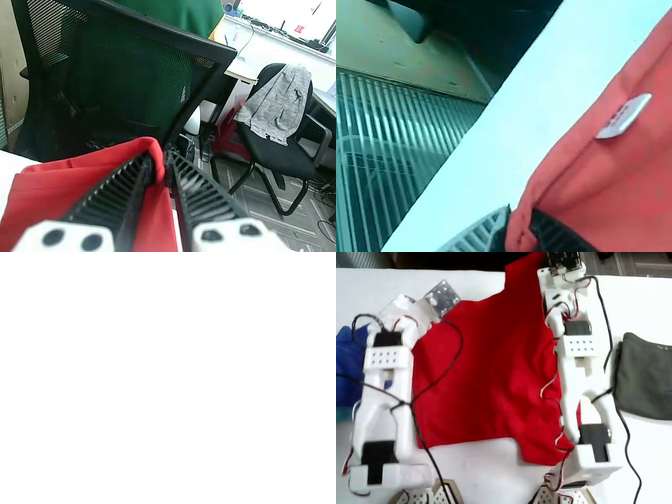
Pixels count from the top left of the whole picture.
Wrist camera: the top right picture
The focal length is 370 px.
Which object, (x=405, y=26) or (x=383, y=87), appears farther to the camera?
(x=383, y=87)

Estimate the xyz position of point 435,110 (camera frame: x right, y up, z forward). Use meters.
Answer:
(-0.175, 0.039, 0.983)

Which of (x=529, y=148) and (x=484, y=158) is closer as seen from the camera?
(x=529, y=148)

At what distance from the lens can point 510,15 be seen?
69.0 centimetres

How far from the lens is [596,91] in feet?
0.981

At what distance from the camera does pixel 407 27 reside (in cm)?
76.3

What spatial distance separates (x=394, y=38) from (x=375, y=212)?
0.512 meters

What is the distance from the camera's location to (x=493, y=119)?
0.392m

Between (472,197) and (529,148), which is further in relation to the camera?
(472,197)

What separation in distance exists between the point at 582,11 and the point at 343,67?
0.690 m

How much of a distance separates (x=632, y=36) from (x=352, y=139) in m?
0.680

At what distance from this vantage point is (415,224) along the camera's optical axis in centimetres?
45.5

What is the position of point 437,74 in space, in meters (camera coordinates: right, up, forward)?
(-0.181, 0.142, 1.064)

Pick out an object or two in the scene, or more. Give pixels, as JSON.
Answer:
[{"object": "small white label", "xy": [622, 114]}]

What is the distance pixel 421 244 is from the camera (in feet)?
1.428

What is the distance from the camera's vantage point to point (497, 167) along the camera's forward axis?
0.368 m

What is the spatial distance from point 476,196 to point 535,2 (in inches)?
16.32

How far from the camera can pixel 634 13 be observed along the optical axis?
0.290 meters
